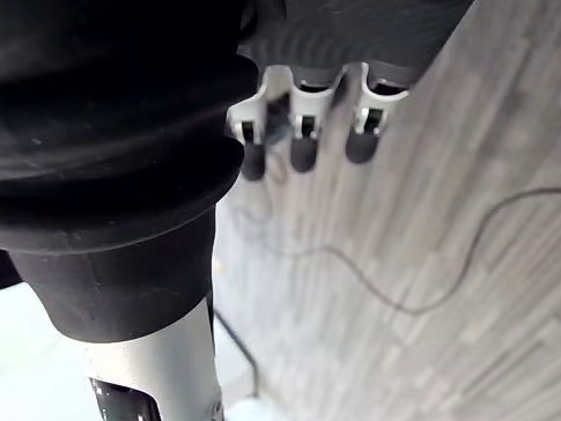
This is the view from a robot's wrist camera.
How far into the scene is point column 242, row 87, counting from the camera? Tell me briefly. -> 62 mm.
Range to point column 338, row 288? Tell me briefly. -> Approximately 1349 mm.
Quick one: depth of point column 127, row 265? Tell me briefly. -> About 66 mm from the camera.
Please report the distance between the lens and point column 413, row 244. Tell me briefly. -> Maybe 913 mm.
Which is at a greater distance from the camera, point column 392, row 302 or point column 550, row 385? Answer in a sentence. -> My answer is point column 392, row 302.
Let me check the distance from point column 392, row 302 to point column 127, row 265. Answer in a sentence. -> I get 1139 mm.
